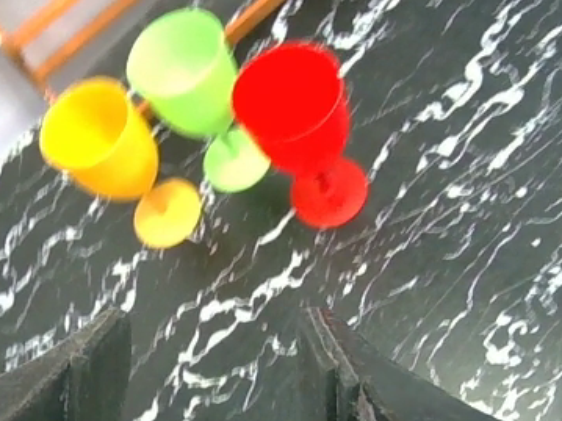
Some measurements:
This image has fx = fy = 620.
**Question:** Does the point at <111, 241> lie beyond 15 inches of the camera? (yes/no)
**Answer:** Yes

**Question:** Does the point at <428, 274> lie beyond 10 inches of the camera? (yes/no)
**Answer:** Yes

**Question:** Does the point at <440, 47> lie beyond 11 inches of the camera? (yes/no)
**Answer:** Yes

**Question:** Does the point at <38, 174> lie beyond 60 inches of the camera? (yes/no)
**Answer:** No

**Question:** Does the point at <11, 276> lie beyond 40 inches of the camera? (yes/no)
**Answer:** No

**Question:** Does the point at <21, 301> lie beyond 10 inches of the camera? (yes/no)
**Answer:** Yes

